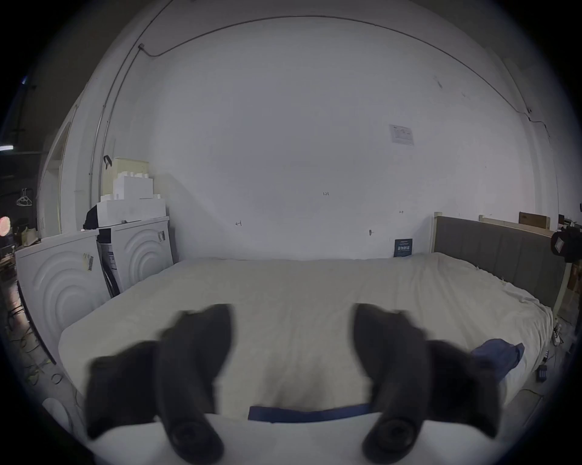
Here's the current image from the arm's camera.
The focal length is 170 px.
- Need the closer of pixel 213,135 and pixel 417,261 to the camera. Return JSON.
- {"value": "pixel 417,261"}
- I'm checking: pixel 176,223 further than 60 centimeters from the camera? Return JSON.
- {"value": true}
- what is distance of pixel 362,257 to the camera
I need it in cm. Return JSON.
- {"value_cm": 122.8}
